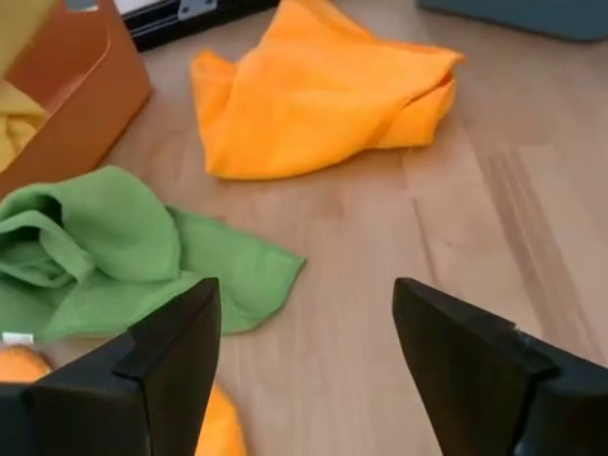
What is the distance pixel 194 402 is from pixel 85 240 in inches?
9.72

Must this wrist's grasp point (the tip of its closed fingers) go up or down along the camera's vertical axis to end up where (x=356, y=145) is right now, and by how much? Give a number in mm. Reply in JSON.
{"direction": "up", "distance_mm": 81}

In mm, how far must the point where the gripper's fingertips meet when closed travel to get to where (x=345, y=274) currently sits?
161

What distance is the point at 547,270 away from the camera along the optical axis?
0.238 meters

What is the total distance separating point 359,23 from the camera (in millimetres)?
410

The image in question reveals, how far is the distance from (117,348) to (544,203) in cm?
26.5

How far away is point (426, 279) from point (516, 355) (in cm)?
19.1

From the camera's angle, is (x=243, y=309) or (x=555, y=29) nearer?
(x=243, y=309)

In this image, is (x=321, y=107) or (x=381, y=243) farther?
(x=321, y=107)

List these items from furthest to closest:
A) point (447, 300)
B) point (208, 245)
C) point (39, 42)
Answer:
point (39, 42)
point (208, 245)
point (447, 300)

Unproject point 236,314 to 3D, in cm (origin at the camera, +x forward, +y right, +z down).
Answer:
(26.4, -4.4, 5.6)

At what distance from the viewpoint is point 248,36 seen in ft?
1.493

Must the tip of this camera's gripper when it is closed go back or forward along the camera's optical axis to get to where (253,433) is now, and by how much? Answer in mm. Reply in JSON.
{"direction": "forward", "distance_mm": 119}

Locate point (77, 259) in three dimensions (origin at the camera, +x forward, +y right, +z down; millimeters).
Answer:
(269, -155, 21)

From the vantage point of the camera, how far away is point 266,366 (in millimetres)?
248

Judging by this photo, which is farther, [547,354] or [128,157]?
[128,157]

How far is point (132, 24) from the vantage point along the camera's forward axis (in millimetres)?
522

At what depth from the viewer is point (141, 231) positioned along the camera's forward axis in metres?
0.305

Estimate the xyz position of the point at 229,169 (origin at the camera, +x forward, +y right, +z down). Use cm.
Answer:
(32.7, -6.0, -4.7)

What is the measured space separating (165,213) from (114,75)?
17.2 centimetres

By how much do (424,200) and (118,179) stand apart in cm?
23.2

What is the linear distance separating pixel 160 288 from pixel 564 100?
0.311 meters

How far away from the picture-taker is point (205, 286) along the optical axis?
9.7cm

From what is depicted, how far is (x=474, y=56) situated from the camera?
0.344m

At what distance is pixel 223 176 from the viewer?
33.3 centimetres

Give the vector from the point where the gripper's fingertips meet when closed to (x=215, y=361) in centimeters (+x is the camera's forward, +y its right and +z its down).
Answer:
(-1.3, -2.3, 1.2)

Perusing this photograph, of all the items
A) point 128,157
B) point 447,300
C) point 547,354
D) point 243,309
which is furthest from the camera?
point 128,157
